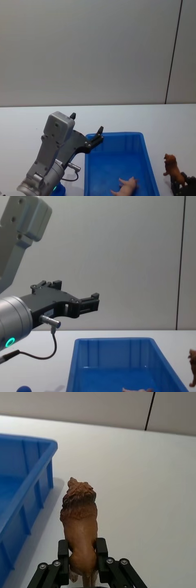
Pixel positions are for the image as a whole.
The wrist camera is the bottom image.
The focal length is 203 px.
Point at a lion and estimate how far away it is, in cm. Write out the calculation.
Position in the image: (77, 509)
Endpoints: (63, 532), (97, 532)
Span in the image = 97 − 63 = 34 px
Real span ≈ 2.7 cm
Depth = focal length × real span / span in the image = 203 × 2.7 / 34 = 16.1 cm
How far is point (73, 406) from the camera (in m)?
0.507
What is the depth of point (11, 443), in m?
0.296
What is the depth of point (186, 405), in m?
0.445
